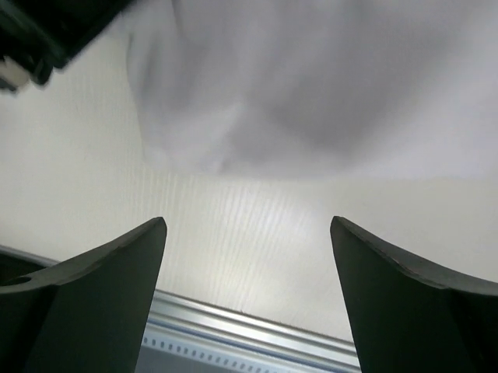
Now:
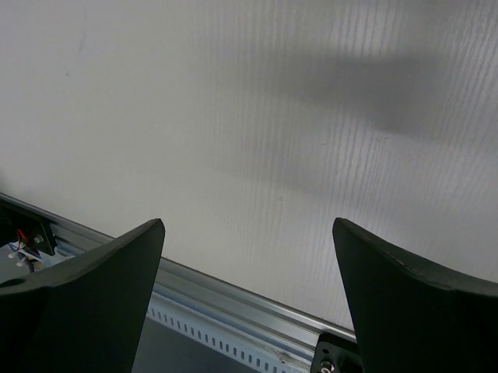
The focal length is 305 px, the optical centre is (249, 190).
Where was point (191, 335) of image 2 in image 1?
[241, 369]
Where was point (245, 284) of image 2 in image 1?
[335, 334]
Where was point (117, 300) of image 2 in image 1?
on the gripper
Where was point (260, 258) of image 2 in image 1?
hidden
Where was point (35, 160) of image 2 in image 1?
[52, 205]
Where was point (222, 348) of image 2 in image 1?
out of view
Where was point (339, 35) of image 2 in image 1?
out of view
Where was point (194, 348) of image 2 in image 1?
out of view
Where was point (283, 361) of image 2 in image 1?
out of view
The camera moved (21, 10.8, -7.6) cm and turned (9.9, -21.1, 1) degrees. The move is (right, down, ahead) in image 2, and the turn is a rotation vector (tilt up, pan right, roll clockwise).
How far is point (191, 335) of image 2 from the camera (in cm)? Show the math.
Same point in image 1: (241, 369)
Lens distortion: small
Without the rotation = (241, 369) rotated by (-9.9, 21.1, -1) degrees = (369, 464)
Shift in x = 369 - 191 = 178 px
Pixels from centre = 369 - 249 = 120 px
Depth = (focal length * move right - pixels from centre * move ahead) / shift = (305 * 21 - 120 * (-7.6)) / 178 = (6405 - (-912)) / 178 = 7317 / 178 = 41.1 cm
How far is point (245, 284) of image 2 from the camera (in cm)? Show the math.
Same point in image 1: (335, 334)
Lens distortion: small
Without the rotation = (335, 334) rotated by (-9.9, 21.1, -1) degrees = (504, 445)
Shift in x = 504 - 245 = 259 px
Pixels from centre = 504 - 249 = 255 px
Depth = (focal length * move right - pixels from centre * move ahead) / shift = (305 * 21 - 255 * (-7.6)) / 259 = (6405 - (-1938)) / 259 = 8343 / 259 = 32.2 cm
